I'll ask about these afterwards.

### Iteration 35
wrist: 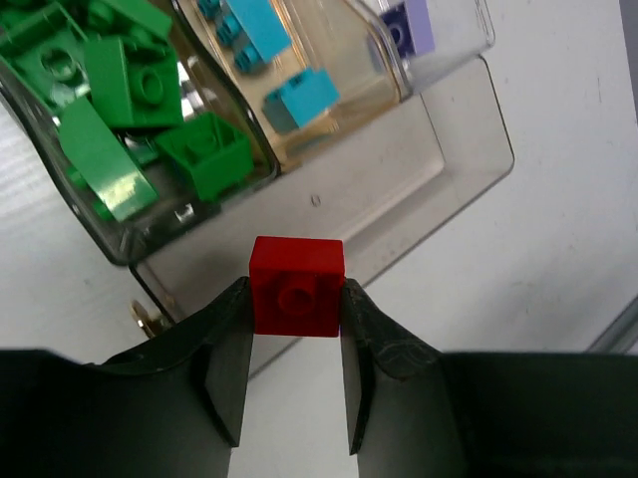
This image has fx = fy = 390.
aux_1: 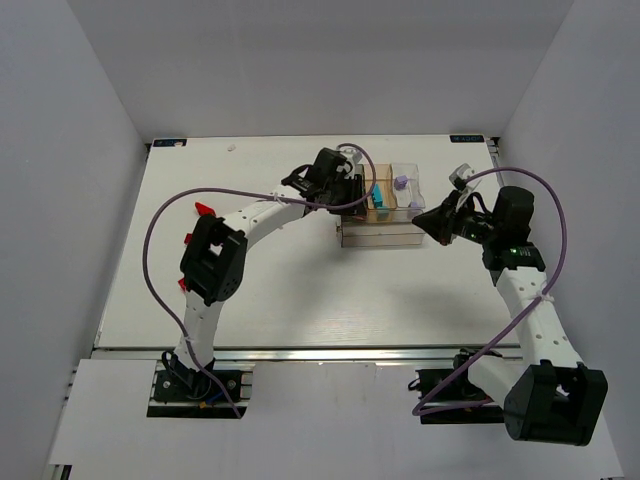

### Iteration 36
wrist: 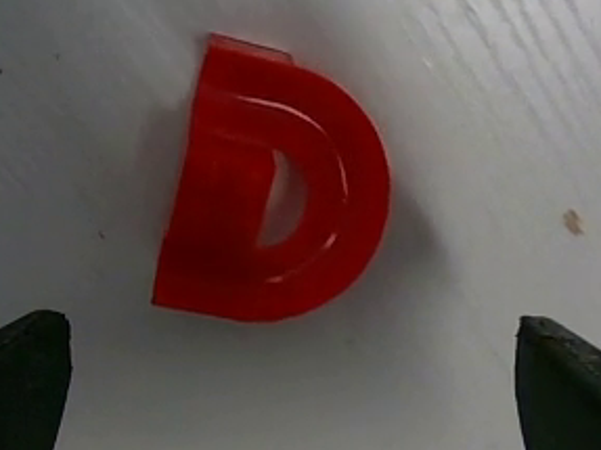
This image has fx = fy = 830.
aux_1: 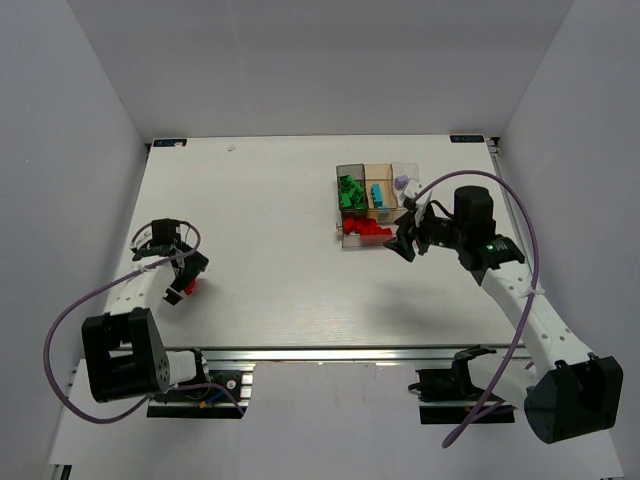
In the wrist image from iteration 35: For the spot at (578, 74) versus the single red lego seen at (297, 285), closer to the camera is the single red lego seen at (297, 285).
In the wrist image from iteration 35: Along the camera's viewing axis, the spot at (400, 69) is 193 millimetres out.
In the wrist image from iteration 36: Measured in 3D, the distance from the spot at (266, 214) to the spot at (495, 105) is 50 millimetres.
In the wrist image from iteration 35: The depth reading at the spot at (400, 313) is 306 millimetres.
